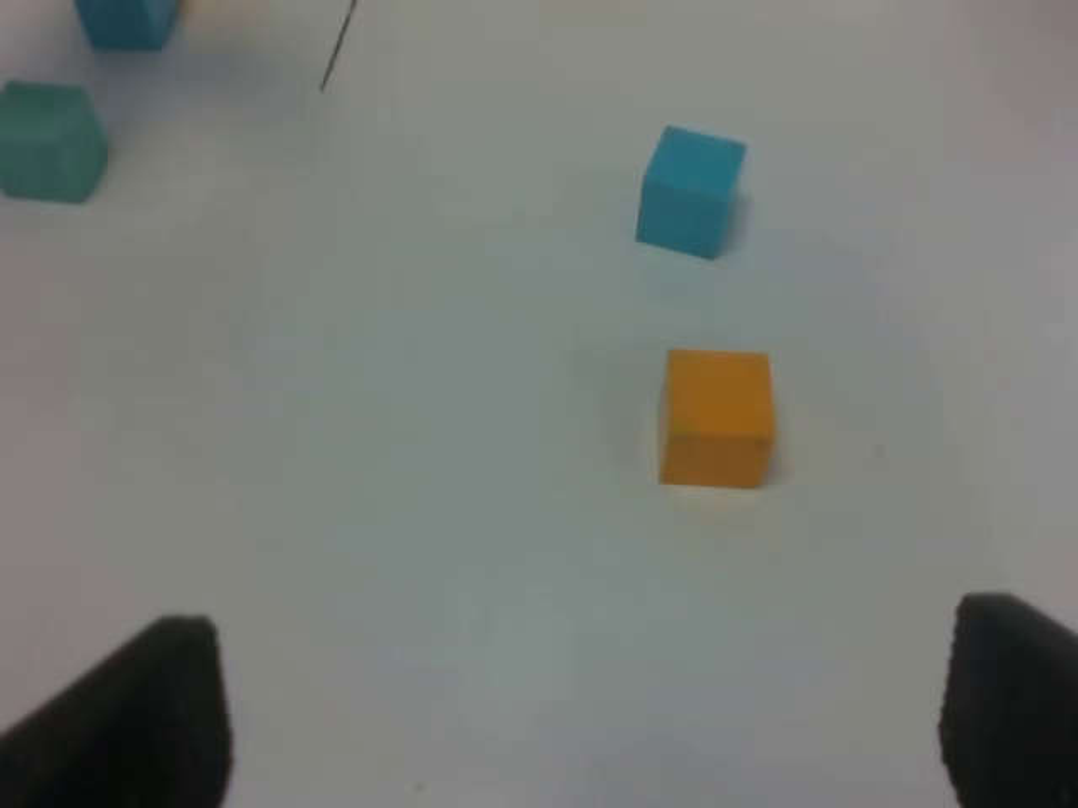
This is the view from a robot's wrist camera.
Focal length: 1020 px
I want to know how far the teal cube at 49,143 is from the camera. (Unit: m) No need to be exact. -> about 0.48 m
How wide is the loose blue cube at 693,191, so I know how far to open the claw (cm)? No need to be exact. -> about 4 cm
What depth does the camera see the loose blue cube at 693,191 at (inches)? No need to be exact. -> about 18 in
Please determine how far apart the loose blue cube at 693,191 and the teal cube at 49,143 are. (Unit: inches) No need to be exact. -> about 12 in
